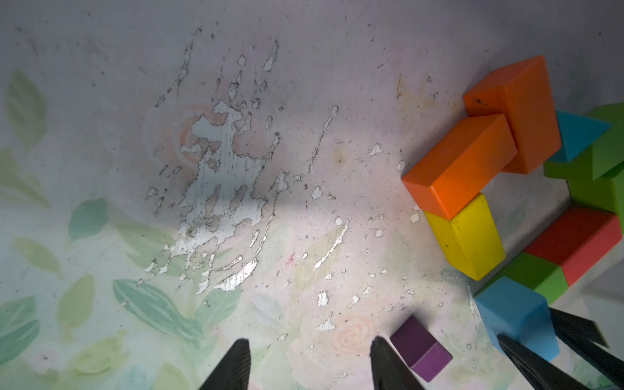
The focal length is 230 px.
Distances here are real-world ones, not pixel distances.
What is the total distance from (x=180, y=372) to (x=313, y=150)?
0.559ft

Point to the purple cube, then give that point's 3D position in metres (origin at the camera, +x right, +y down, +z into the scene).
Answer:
(421, 350), at (0.084, 0.111, 0.170)

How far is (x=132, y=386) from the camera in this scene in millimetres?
149

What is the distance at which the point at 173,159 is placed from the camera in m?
0.13

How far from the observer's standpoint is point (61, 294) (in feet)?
0.42

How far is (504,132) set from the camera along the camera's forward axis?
0.14 metres

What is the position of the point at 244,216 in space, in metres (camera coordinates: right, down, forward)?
(-0.042, 0.013, 0.142)

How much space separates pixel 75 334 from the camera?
0.13 metres

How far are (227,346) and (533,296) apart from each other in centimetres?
21.5

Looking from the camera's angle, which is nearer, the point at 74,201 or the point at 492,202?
the point at 74,201

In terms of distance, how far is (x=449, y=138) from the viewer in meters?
0.15

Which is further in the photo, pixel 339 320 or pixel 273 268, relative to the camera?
pixel 339 320

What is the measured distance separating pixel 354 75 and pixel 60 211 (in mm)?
175

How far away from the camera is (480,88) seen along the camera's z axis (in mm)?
149

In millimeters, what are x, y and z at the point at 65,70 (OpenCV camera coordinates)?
(-115, -54, 108)

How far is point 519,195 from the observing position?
0.19 meters

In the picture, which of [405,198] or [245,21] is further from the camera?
[405,198]

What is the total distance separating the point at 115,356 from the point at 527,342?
272 millimetres
